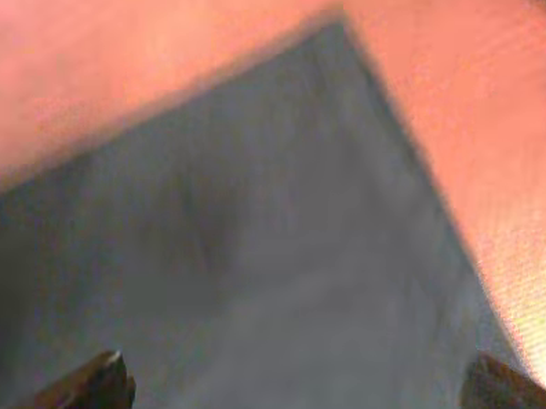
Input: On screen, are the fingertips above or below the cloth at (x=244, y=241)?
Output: Below.
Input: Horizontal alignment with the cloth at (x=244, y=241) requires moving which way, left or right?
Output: Left.
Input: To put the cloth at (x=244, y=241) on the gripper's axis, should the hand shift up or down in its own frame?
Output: Down.
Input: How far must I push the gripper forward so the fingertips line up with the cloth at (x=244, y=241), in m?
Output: 0.146 metres.
